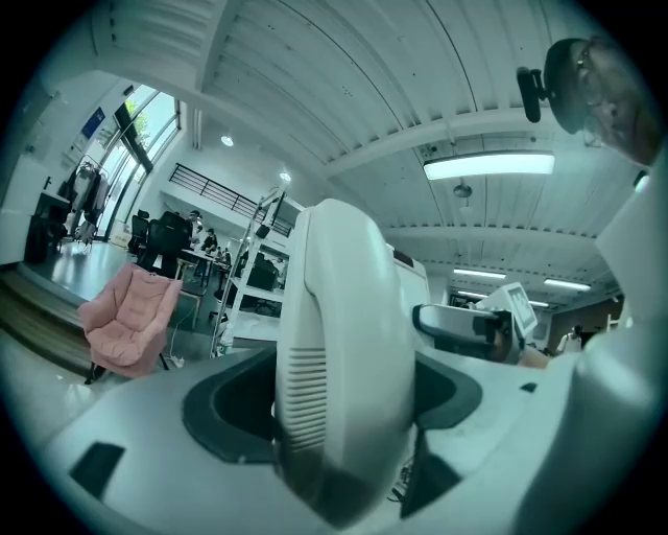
depth of the spot at (445, 159)
No need to be exact.
=> I'd estimate 105 centimetres.
Depth to the spot at (454, 173), please. No need to be exact.
=> That's 111 centimetres.
How far into the scene is the spot at (205, 172), counting from the camera? No need to be exact.
=> Somewhere near 491 centimetres.
In this image, which is closer: the spot at (234, 236) or the spot at (333, 194)?
=> Closer: the spot at (333, 194)
